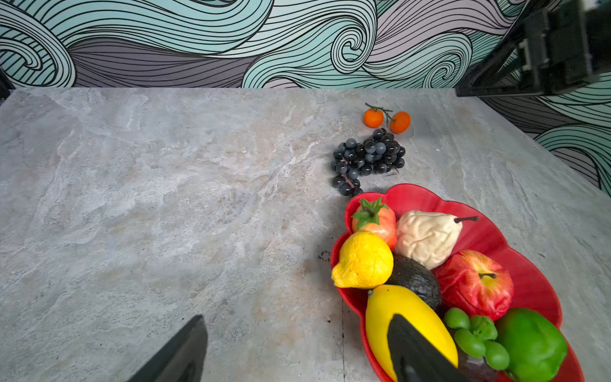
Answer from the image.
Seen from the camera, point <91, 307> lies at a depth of 22.3cm.
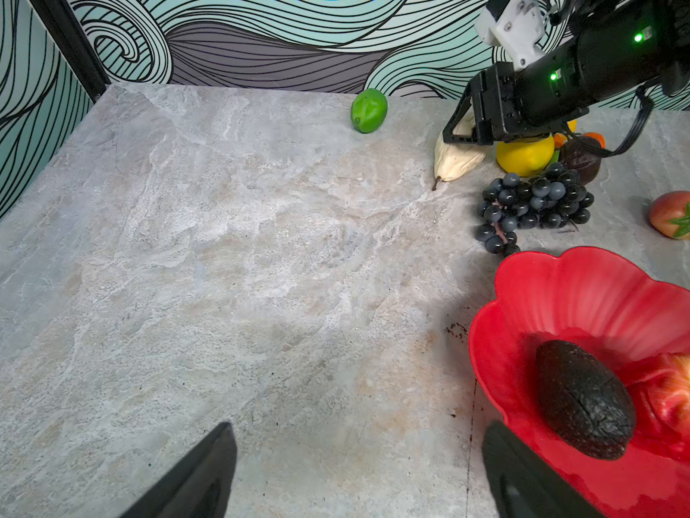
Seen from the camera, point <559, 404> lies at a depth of 20.8cm.
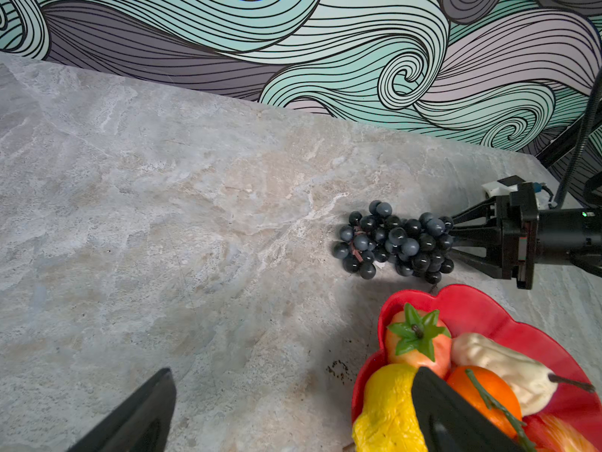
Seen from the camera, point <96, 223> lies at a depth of 25.6cm.
